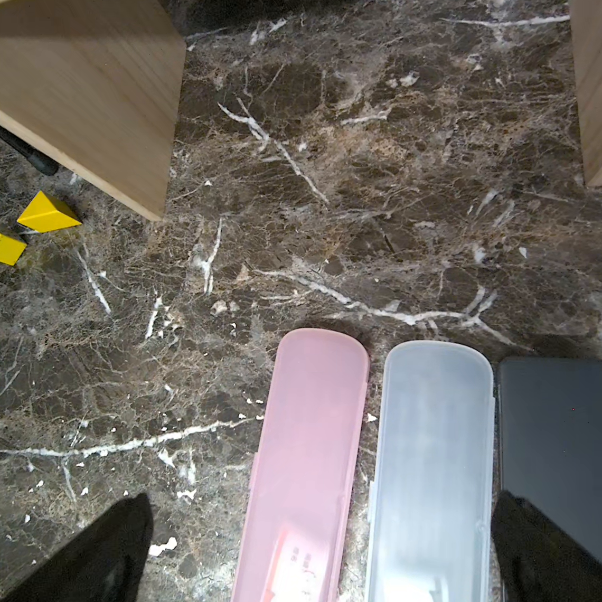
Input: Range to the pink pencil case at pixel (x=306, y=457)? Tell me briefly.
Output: Depth: 26 cm.
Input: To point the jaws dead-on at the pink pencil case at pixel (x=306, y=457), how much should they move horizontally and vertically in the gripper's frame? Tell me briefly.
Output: Go 1 cm to the left and 12 cm down.
